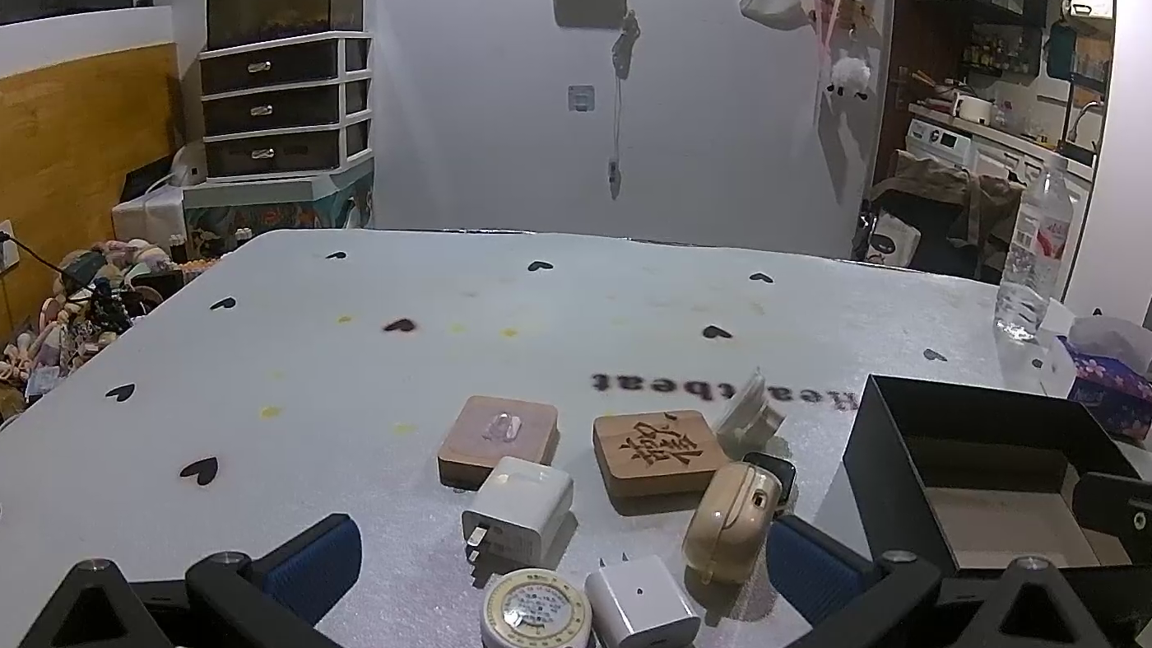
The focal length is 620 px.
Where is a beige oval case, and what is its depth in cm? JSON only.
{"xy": [727, 529], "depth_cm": 28.6}
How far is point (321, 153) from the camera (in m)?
1.084
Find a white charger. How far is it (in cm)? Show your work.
Pixel: (522, 502)
Edges: (470, 504), (560, 528)
Span in the image = sqrt((560 - 470)^2 + (528 - 504)^2) = 93 px
Real span: about 4.9 cm
Distance = focal length * real span / span in the image = 620 * 4.9 / 93 = 32.7 cm
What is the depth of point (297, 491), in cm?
35.0
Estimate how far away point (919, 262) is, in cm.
120.2
